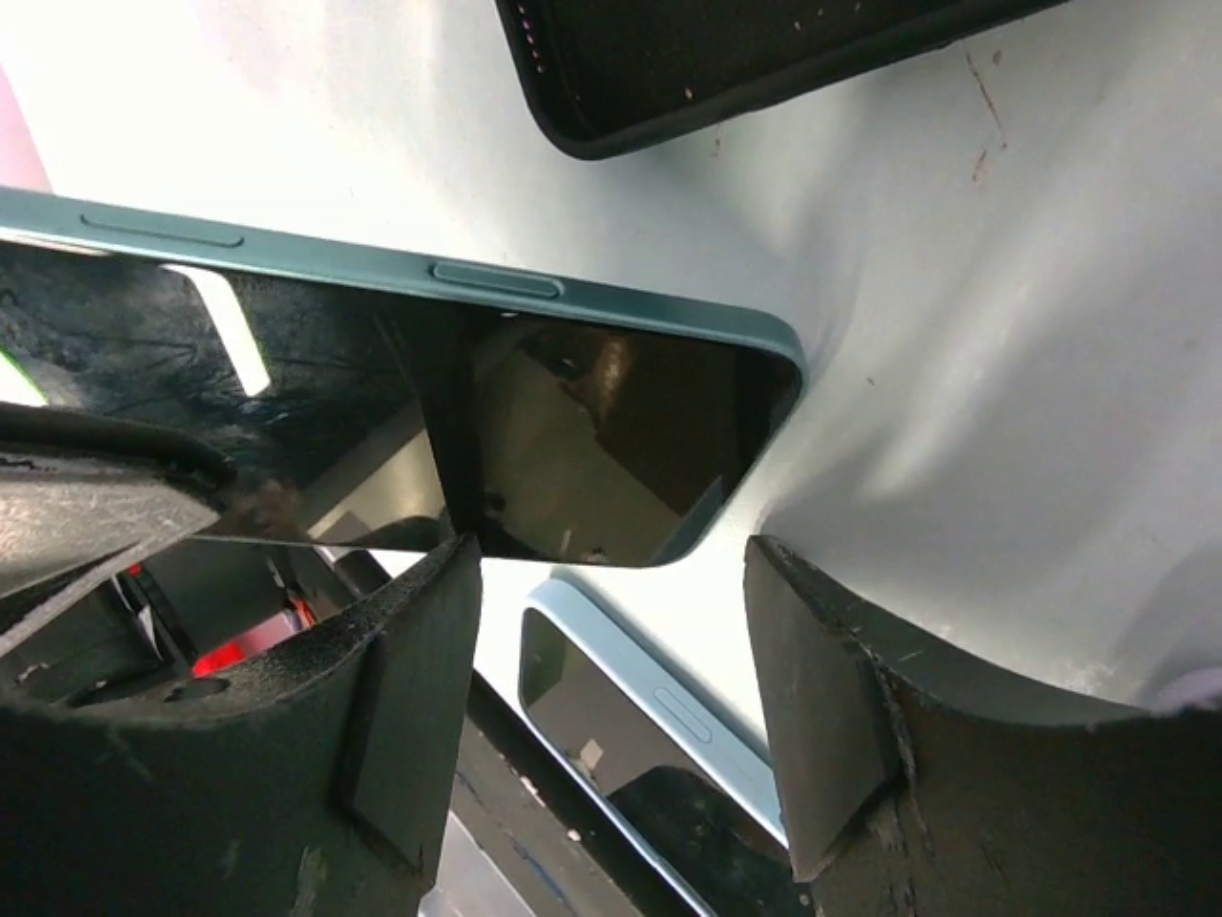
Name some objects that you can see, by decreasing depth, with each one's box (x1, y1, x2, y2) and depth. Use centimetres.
light blue smartphone: [512, 579, 810, 917]; 19.3 cm
black phone case: [496, 0, 1064, 160]; 11.6 cm
teal smartphone: [0, 189, 804, 567]; 11.4 cm

